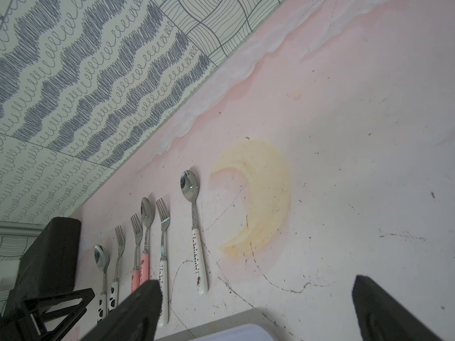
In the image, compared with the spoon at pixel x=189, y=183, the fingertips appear lower.
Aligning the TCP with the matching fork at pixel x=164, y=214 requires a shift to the left.
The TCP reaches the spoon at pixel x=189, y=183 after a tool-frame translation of 11 centimeters left, 8 centimeters down and 23 centimeters forward.
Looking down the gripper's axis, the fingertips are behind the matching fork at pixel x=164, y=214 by 24 centimeters.
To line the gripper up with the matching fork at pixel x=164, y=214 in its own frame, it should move 16 centimeters left and 15 centimeters down.
